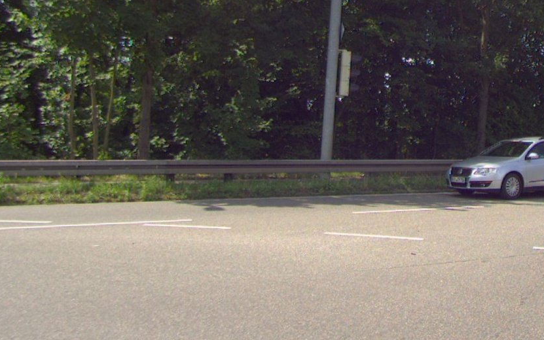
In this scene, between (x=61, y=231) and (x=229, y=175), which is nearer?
(x=61, y=231)

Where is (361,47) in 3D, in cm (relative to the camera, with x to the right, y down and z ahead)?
(332, -433, 2334)

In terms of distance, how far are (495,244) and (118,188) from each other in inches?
343

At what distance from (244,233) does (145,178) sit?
5984 mm

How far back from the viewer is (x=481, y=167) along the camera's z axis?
15.2 m

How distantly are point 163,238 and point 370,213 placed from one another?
12.9 ft

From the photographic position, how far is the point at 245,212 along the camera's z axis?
444 inches

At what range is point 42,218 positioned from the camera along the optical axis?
35.4 feet

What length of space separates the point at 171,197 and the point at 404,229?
6305mm

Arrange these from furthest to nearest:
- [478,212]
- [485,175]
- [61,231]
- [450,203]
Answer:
1. [485,175]
2. [450,203]
3. [478,212]
4. [61,231]

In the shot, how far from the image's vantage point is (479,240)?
322 inches

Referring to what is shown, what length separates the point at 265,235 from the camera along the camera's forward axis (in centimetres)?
885

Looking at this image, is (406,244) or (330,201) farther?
(330,201)

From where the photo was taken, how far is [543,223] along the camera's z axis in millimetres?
9728

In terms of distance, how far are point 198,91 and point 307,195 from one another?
28.1 feet

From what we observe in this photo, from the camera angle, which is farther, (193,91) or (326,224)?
(193,91)

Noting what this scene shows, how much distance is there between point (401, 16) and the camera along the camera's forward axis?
2023 centimetres

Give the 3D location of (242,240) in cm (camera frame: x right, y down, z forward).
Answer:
(-34, 85, 844)

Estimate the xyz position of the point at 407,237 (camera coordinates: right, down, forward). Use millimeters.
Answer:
(1831, 871, 8563)

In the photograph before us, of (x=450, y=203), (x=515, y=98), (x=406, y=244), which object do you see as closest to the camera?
(x=406, y=244)

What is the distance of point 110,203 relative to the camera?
12951 millimetres

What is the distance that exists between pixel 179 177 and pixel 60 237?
27.8 feet

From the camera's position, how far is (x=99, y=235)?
29.1ft
